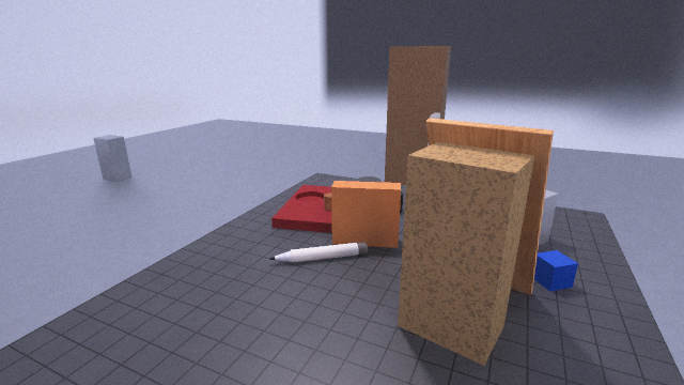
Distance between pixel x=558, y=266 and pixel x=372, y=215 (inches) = 8
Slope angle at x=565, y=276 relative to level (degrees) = 90
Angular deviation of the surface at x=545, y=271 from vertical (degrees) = 0
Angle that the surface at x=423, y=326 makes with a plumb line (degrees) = 0
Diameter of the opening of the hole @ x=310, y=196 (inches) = 2
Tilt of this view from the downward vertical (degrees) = 70
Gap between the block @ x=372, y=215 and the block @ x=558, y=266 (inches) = 6
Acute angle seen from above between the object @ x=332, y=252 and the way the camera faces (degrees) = 77
